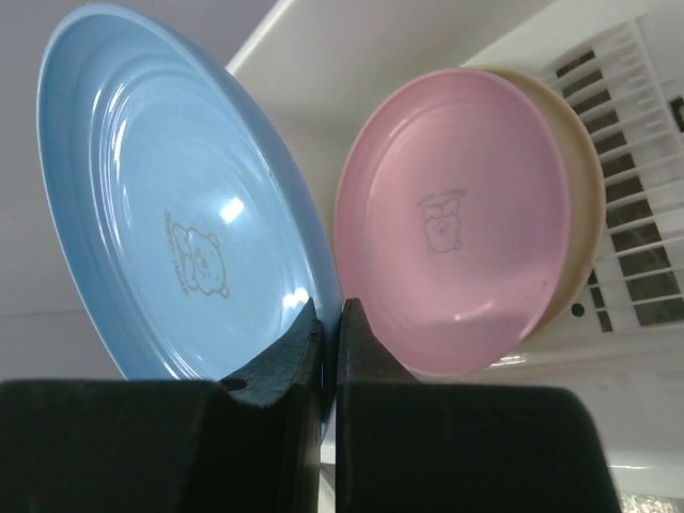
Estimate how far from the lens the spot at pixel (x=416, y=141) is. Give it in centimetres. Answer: 30.3 cm
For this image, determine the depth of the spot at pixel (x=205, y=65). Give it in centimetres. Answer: 11.2 cm
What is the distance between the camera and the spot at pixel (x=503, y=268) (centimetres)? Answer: 25.3 cm
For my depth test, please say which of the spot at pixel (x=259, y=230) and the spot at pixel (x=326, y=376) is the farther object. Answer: The spot at pixel (x=259, y=230)
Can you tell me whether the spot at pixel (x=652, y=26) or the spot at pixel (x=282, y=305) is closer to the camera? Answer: The spot at pixel (x=282, y=305)
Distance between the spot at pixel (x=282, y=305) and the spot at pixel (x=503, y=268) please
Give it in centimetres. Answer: 15.0 cm
